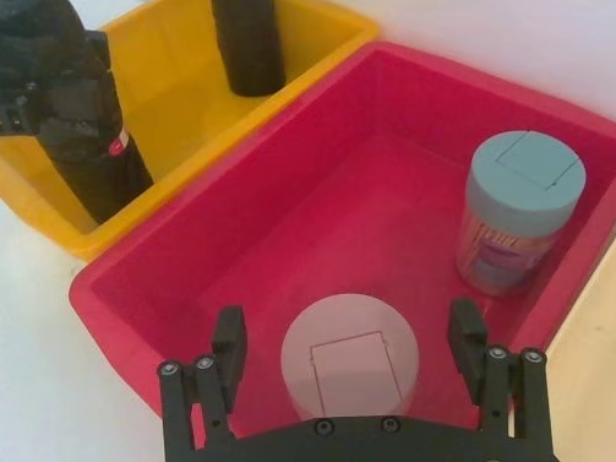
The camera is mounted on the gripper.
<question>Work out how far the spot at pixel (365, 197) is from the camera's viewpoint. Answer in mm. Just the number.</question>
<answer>315</answer>
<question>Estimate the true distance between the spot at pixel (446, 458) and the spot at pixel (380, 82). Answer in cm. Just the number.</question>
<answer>26.3</answer>
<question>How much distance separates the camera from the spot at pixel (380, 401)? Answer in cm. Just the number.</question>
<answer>16.1</answer>
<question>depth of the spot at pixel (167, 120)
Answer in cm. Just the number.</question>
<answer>38.6</answer>
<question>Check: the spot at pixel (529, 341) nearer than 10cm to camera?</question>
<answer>no</answer>
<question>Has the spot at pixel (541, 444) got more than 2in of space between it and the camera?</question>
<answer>yes</answer>
